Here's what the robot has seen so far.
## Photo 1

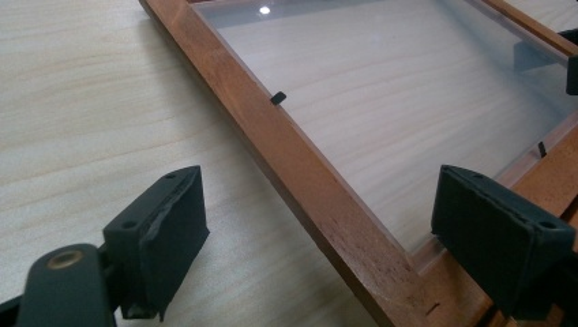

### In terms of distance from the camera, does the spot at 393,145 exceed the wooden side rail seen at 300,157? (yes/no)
Yes

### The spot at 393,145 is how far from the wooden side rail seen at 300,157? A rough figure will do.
97 millimetres

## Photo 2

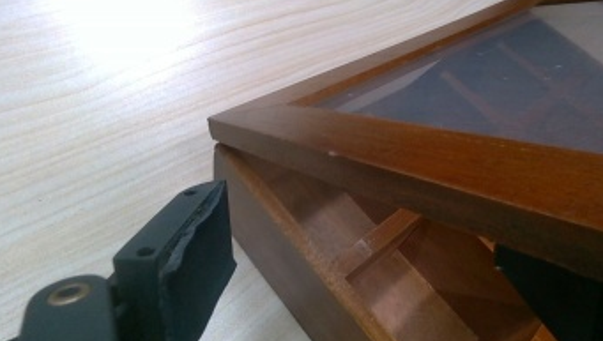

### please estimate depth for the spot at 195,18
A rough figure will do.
273 millimetres

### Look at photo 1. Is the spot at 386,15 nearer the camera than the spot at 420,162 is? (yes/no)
No

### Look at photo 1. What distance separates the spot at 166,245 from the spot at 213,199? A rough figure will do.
57 millimetres

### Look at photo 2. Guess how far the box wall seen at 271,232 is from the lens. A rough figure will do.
139 millimetres

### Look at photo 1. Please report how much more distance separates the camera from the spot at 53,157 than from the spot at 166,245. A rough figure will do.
45 millimetres

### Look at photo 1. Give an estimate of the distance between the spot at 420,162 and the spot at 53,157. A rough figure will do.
177 millimetres

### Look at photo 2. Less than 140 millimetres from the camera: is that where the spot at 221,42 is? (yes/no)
No

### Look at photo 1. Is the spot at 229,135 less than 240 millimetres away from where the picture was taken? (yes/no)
Yes

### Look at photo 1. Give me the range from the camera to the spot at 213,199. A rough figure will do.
125 millimetres

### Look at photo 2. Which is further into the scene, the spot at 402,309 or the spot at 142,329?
The spot at 402,309

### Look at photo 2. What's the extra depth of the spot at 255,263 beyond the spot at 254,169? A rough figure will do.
26 millimetres

